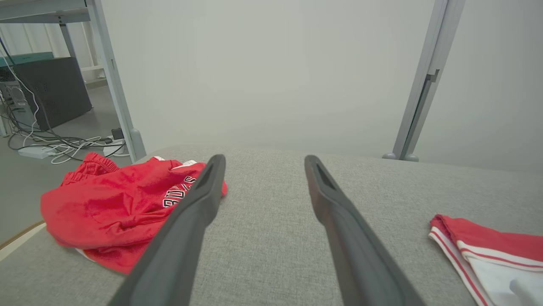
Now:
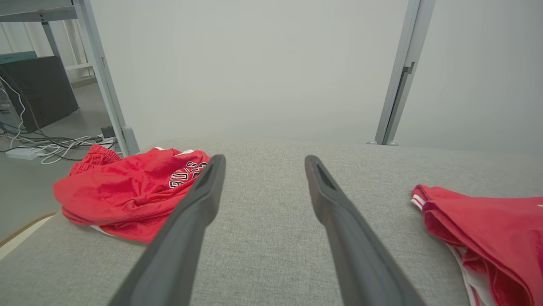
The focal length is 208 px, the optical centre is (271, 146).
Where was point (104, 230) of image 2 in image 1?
[86, 254]
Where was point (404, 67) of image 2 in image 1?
[428, 74]
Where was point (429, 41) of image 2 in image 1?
[456, 48]
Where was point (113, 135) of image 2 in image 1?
[122, 137]
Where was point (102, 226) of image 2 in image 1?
[84, 250]
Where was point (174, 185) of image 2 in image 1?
[169, 204]
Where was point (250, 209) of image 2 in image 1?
[253, 237]
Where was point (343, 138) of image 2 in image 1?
[358, 149]
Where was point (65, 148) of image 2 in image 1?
[75, 148]
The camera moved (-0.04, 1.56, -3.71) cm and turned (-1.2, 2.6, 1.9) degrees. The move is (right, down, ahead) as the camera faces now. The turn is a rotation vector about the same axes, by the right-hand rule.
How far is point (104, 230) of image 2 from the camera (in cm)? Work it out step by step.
Match in image 1: (86, 254)
Lens distortion: too large to triangulate
Depth by eye ~ 23.0 cm
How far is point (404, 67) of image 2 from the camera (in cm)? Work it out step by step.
Match in image 1: (428, 74)
Lens distortion: small
Corrected for the turn = (428, 74) rotated by (1.2, -2.6, -1.9) degrees = (412, 67)
Parallax in x = 412 - 404 = 8 px, too small to triangulate
Depth by eye ~ 62.7 cm
